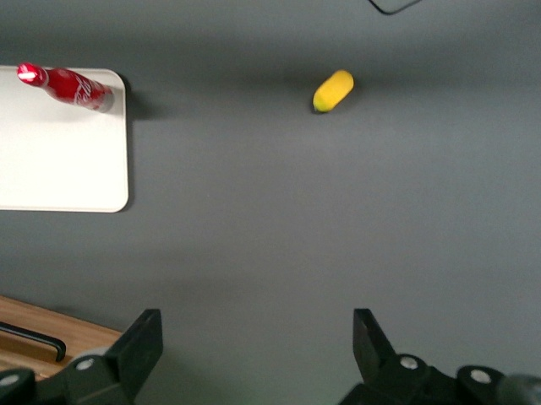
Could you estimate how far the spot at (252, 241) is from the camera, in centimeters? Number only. 65.5
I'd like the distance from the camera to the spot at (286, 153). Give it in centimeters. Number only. 63.4
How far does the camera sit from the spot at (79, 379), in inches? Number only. 3.6
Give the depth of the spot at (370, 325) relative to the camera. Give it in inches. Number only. 4.6
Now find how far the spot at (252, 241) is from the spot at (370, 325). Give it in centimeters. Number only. 54.6
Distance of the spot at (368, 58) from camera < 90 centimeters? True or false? True.
